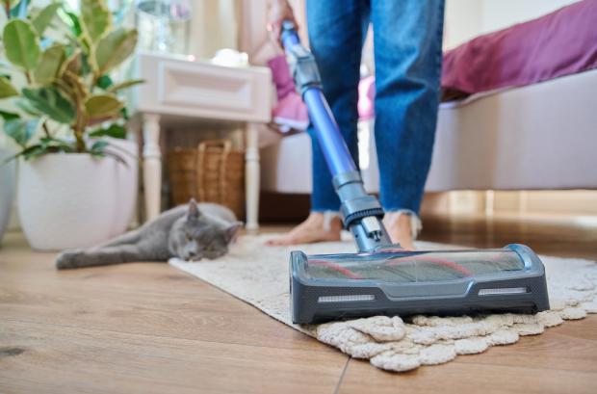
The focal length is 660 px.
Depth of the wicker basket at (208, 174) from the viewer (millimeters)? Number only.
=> 2212
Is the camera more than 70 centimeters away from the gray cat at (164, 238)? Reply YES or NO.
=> YES
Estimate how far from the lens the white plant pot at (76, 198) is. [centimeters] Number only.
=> 163.2
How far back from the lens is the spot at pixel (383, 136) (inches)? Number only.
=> 51.0
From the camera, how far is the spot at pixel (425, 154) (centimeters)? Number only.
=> 127.7
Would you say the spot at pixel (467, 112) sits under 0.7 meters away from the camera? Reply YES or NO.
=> NO
